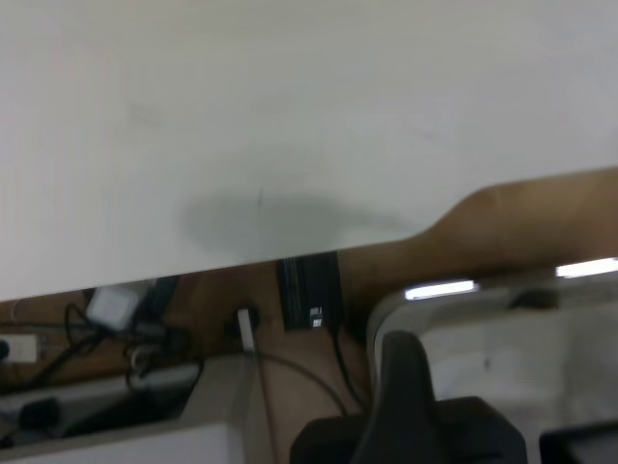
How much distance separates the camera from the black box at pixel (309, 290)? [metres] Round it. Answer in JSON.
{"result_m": 1.14}
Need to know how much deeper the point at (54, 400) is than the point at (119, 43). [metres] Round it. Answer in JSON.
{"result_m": 0.77}
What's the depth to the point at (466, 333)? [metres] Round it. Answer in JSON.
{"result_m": 0.73}
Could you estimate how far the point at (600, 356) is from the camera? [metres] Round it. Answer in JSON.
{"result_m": 0.72}
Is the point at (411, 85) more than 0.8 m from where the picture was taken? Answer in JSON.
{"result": false}
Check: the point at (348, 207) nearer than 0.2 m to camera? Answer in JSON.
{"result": false}
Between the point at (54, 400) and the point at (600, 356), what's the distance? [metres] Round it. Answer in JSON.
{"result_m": 0.94}
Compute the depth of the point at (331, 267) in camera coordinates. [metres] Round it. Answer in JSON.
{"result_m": 1.14}
